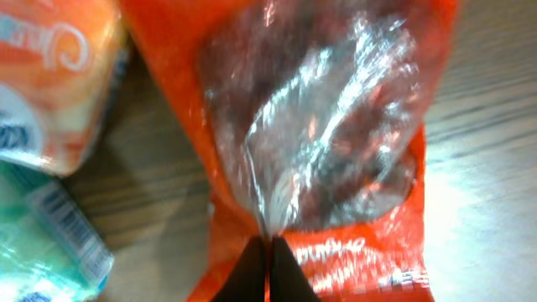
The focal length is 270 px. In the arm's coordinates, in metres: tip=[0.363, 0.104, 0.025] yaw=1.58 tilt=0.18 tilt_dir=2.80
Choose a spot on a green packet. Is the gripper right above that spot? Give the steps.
Green packet: pixel (56, 258)
Where the gripper would land: (261, 203)
Offset right in the image ~ -0.078 m
Offset up in the image ~ -0.009 m
Image right, in the arm's axes = (cos(yaw), sin(yaw)) = (cos(1.58), sin(1.58)) = (-0.009, 1.000)
Image up, in the arm's axes = (-sin(yaw), cos(yaw)) = (-1.000, -0.009)
Move = offset right * image right + offset up * image up = -0.078 * (-0.009, 1.000) + (-0.009) * (-1.000, -0.009) = (0.010, -0.078) m
Goal = tip + move = (0.363, 0.104) + (0.010, -0.078) = (0.373, 0.026) m
Distance to move = sqrt(0.010**2 + (-0.078)**2) = 0.079 m
Lined up (within 0.02 m)? 0.079 >= 0.02, so no
